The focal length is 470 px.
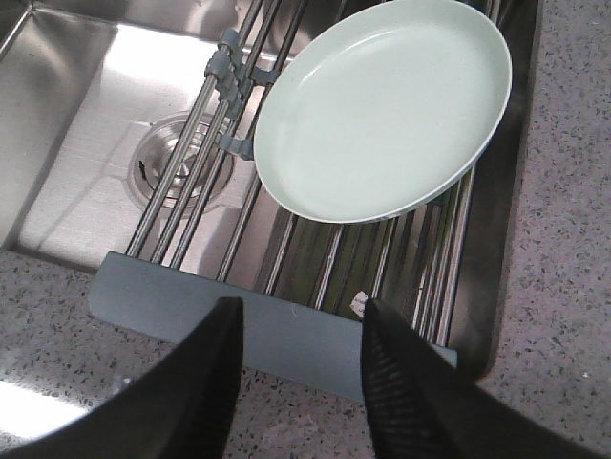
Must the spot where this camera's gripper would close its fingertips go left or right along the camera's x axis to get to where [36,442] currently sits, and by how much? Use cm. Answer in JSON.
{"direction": "left", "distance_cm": 3.4}

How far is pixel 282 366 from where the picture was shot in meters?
0.231

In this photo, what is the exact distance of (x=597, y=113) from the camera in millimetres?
288

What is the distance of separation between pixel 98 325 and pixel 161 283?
1.58 inches

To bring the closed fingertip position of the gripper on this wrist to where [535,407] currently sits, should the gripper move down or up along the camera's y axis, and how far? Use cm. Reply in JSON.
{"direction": "down", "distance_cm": 6.2}

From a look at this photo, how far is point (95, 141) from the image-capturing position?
1.781 feet

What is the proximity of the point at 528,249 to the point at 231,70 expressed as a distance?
235 mm

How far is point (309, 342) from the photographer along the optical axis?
233mm

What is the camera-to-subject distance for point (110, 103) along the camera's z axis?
1.845ft

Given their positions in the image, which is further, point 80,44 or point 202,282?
point 80,44

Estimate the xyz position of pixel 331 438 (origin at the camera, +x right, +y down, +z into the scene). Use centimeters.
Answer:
(1.3, 10.7, 22.8)

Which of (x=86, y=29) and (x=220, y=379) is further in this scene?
(x=86, y=29)

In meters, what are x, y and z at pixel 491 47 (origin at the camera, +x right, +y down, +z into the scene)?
(0.118, -0.106, 0.302)

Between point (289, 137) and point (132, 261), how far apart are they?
0.534ft

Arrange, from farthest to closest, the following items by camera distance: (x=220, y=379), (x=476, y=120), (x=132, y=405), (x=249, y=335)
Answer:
(x=476, y=120), (x=249, y=335), (x=220, y=379), (x=132, y=405)

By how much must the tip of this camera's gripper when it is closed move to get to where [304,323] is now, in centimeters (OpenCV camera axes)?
(0.0, 2.5, 11.7)

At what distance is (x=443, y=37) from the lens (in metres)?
0.334

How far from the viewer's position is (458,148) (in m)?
0.297

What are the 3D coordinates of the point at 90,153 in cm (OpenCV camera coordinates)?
(-24.1, -6.8, 53.6)

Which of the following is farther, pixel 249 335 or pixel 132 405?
pixel 249 335

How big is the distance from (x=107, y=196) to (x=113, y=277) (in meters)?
0.283

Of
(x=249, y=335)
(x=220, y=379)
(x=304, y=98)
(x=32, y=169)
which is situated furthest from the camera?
(x=32, y=169)

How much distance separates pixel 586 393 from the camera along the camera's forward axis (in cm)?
22.6

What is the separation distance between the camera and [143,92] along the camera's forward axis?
0.566 m

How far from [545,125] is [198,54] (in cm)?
42.5

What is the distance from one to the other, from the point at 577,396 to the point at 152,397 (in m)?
0.224

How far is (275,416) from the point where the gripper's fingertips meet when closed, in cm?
13.3
